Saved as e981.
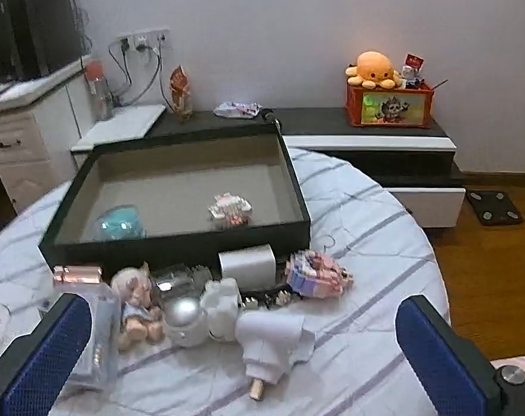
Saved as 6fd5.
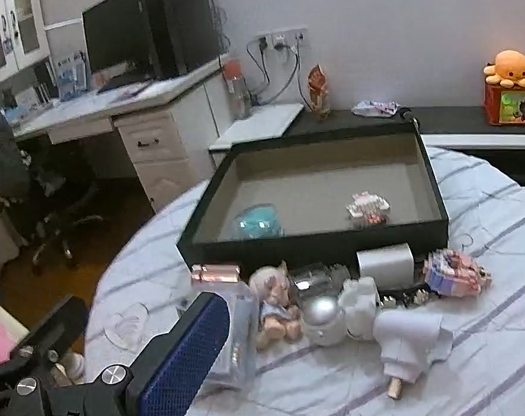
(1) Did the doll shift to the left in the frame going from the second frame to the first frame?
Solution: yes
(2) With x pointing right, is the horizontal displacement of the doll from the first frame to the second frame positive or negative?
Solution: positive
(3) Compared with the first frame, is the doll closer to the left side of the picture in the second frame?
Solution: no
